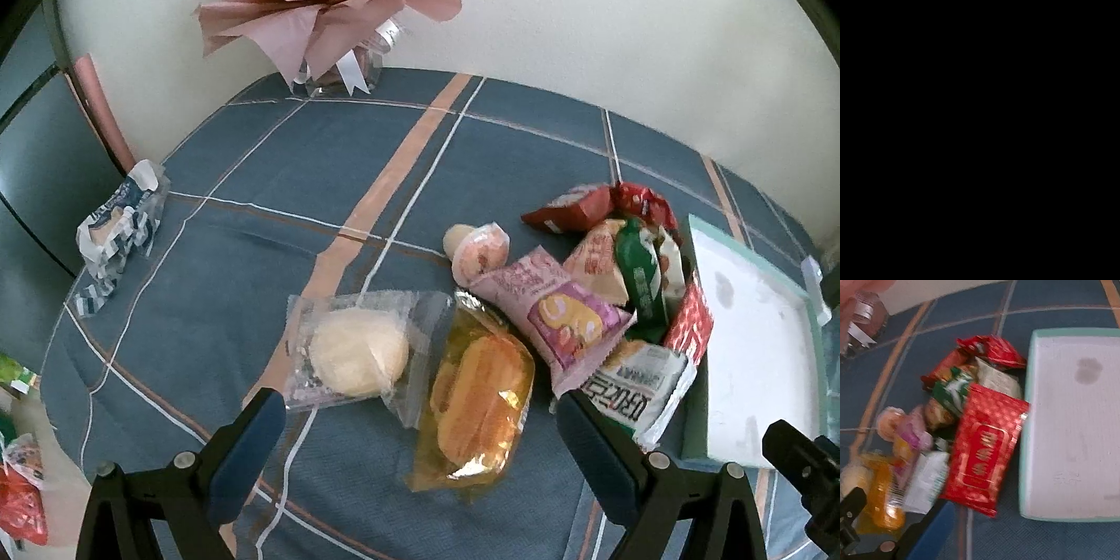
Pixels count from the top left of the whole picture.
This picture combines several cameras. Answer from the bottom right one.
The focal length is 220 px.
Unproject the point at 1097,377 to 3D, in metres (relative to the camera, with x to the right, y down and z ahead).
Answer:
(0.139, -0.054, 0.231)

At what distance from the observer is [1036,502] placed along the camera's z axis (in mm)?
193

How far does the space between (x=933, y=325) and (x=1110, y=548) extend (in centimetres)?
47.6

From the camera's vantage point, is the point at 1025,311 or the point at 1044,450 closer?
the point at 1044,450

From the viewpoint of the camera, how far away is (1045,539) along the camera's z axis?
0.17 meters

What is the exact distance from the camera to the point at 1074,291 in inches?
13.44

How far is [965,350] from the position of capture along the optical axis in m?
0.28

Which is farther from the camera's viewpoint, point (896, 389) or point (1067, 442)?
point (896, 389)

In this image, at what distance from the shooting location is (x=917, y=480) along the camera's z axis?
0.556ft

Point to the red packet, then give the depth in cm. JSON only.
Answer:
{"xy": [983, 457], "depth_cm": 19.9}

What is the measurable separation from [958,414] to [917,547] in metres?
0.17

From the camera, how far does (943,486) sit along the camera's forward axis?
199mm

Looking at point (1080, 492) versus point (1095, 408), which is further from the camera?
point (1095, 408)

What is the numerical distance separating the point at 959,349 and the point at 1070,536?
0.26m

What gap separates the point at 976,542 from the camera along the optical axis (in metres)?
0.20

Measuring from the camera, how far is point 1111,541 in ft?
0.48

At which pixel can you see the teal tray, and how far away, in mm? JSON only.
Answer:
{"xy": [1027, 415], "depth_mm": 210}

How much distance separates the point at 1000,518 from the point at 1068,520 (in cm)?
7.1

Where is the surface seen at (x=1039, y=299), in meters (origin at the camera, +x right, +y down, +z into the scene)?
(0.097, -0.228, 0.353)
